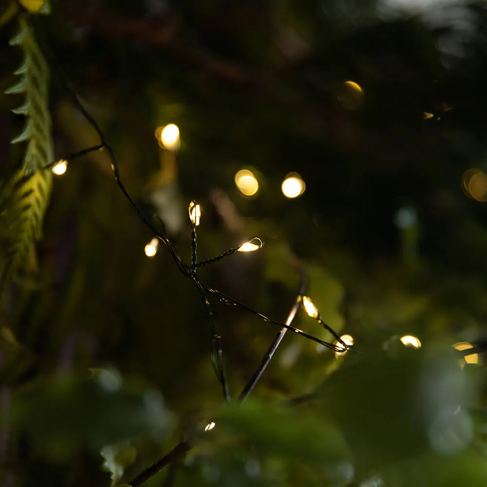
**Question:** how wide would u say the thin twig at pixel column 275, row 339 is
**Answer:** 0.3 centimetres

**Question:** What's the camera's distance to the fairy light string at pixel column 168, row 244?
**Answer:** 29.1 centimetres

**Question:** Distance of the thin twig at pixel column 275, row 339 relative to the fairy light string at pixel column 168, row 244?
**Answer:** 6.5 centimetres

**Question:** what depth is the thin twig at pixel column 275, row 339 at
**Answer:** 27.8 centimetres

